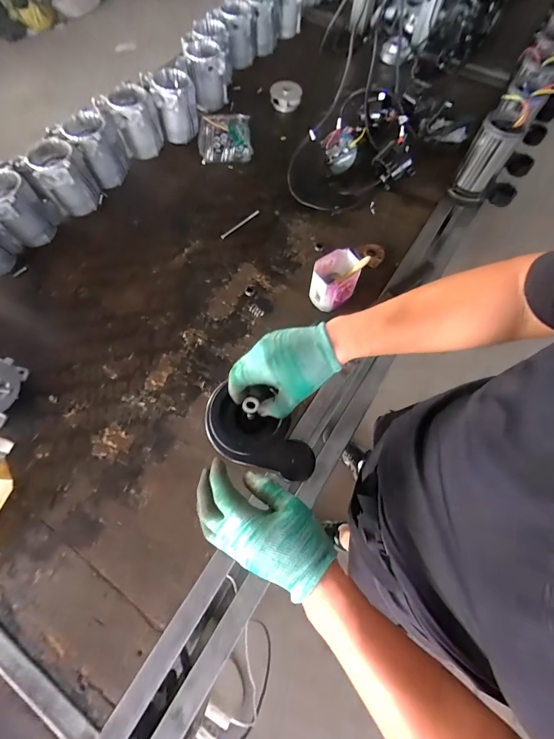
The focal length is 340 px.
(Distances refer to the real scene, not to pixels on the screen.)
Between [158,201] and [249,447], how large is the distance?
740mm

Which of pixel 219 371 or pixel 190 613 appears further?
pixel 219 371

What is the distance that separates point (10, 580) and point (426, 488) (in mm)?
642

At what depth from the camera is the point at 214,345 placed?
705 millimetres

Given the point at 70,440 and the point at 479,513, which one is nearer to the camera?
the point at 479,513

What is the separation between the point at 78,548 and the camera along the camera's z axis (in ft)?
1.85

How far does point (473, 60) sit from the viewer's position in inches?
41.50

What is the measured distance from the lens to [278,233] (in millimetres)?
838

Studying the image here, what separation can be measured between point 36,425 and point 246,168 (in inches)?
31.74

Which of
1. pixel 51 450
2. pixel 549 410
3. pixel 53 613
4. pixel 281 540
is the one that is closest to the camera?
pixel 549 410

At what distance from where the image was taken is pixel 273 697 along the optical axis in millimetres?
1374

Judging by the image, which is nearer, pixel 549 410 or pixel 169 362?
pixel 549 410

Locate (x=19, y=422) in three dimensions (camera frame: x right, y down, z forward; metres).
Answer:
(-0.482, 0.095, 0.631)

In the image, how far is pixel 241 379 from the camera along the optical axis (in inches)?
16.03

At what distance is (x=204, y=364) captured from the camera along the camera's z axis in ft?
2.25

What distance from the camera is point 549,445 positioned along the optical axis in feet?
0.76

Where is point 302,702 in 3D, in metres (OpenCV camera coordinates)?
(0.096, 1.265, 1.360)

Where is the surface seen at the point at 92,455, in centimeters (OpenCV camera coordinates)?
(-33.9, 15.4, 62.2)

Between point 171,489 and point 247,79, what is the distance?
126.5cm

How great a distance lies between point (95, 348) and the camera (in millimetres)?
689

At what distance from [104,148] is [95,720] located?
1.06 metres

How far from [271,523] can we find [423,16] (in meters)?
1.60

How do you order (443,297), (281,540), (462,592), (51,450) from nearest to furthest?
1. (462,592)
2. (281,540)
3. (443,297)
4. (51,450)
